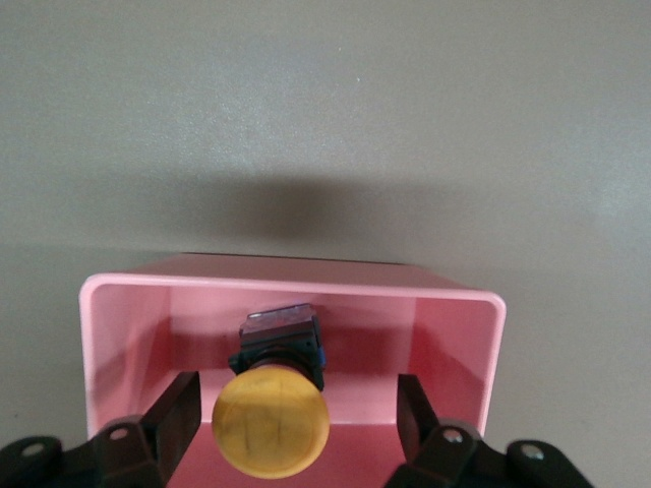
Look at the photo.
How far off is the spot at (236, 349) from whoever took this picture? 20.3 centimetres.
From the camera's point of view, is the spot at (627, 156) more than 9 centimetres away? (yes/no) Yes.
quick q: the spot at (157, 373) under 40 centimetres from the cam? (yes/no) Yes.
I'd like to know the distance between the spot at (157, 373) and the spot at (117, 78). 13.7 centimetres.
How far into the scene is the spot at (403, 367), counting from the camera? 21.5 centimetres.
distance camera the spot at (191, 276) 12.9 centimetres.
